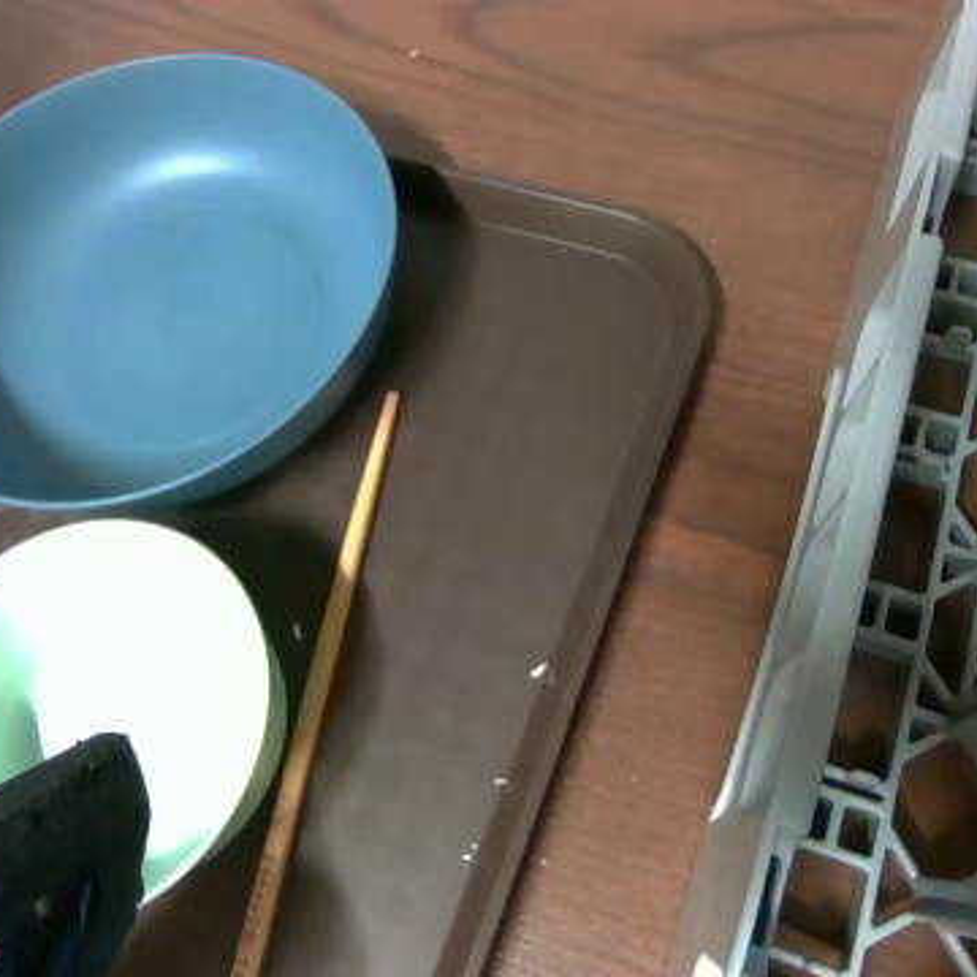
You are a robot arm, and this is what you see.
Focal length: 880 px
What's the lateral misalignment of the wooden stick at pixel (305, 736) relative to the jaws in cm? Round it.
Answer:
Left 9 cm
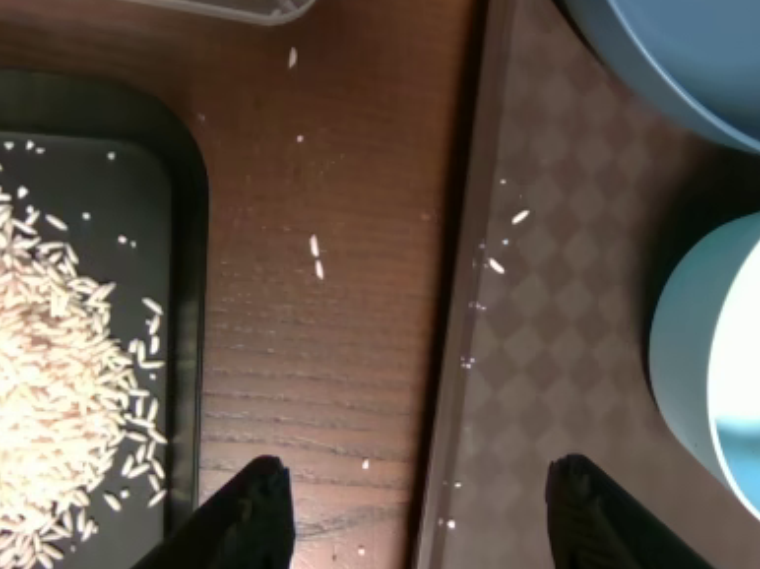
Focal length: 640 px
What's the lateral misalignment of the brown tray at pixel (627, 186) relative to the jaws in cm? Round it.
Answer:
Right 8 cm
